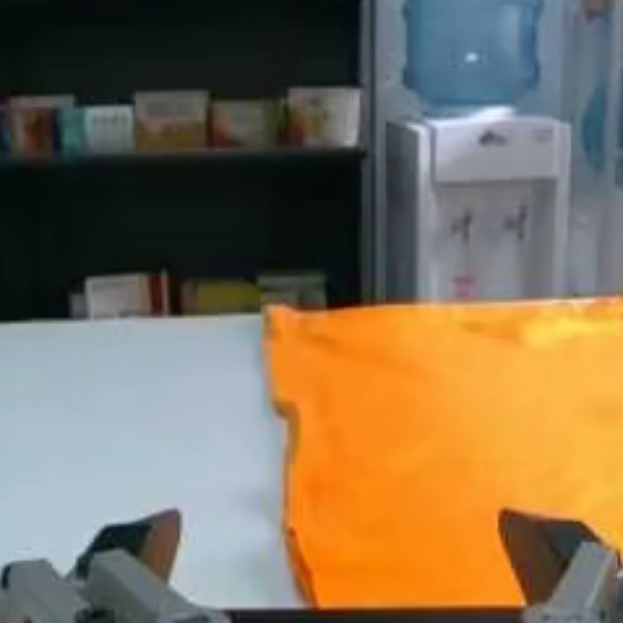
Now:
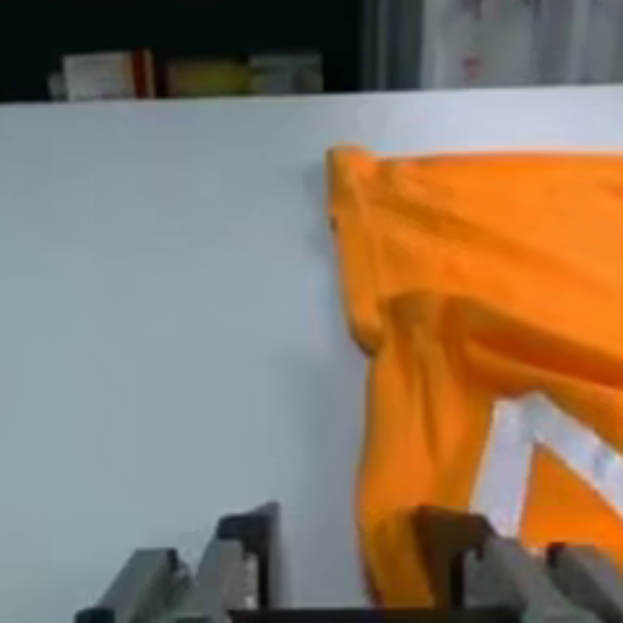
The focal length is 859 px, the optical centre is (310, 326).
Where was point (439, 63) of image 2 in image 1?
[433, 281]
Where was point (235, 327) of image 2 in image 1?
[242, 510]
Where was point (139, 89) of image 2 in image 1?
[155, 307]
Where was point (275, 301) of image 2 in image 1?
[277, 488]
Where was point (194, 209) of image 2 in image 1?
[207, 412]
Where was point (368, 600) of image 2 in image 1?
out of view
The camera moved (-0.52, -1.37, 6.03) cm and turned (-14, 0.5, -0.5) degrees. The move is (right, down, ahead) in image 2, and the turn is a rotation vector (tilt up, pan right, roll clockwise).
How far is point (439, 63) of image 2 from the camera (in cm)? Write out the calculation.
Same point in image 1: (433, 281)
Lens distortion: small
With the camera's turn undone = (433, 281) rotated by (14, -0.5, 0.5) degrees = (432, 65)
Parallax in x = 432 - 439 = -7 px, too small to triangulate
Depth ≈ 152.1 cm
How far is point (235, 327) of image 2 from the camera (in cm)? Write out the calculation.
Same point in image 1: (242, 510)
Lens distortion: small
With the camera's turn undone = (242, 510) rotated by (14, -0.5, 0.5) degrees = (235, 297)
Parallax in y = 297 - 327 = -30 px
Pixels from centre = 297 - 326 = -29 px
Depth = (focal length · move down - pixels from centre · move ahead) / parallax = (859 · (-1.37) - (-29) · 6.03) / (-30) = (-1176.83 - (-174.87)) / (-30) = -1001.96 / (-30) = 33.4 cm
